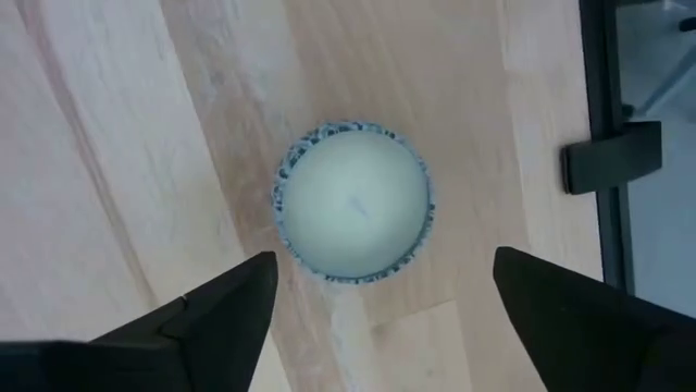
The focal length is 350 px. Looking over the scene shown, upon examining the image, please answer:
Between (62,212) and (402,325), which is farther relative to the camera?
(402,325)

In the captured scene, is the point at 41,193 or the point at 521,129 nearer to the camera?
the point at 41,193

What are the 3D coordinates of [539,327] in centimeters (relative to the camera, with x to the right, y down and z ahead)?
(4.6, 3.1, 8.5)

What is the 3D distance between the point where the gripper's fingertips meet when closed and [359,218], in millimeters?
26

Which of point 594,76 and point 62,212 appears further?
point 594,76

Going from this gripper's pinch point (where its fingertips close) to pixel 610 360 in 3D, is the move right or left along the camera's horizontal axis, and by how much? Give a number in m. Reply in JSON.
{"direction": "right", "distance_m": 0.038}

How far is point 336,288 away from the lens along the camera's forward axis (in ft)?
0.556

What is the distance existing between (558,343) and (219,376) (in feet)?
0.243

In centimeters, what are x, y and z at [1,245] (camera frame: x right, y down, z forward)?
(-13.9, 1.8, 13.9)

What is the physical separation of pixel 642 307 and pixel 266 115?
0.135 metres

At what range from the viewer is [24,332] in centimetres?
14.7

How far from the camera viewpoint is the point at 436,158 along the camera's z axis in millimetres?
167

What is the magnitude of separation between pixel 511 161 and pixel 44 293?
0.218m

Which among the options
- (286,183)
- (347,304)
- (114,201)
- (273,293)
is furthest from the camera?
(347,304)

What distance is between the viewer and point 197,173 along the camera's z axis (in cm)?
14.8

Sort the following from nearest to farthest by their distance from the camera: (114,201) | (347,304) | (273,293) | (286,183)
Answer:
(273,293) < (286,183) < (114,201) < (347,304)

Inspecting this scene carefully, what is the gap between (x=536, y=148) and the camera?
177mm

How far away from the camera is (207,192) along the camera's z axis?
151mm

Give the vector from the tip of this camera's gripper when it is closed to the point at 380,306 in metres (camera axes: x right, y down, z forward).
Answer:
(0.004, 0.034, 0.066)

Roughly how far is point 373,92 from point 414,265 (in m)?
0.085

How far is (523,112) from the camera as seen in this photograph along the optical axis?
17.2 cm

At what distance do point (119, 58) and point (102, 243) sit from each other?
0.075 meters

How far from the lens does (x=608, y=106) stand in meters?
0.180

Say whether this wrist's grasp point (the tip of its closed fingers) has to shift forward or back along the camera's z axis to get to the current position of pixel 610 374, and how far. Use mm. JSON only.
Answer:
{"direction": "back", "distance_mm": 45}

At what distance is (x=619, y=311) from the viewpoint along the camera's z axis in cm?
6.5

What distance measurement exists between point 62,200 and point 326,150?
0.111 m

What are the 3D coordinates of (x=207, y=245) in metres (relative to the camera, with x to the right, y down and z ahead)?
(-0.063, 0.020, 0.154)
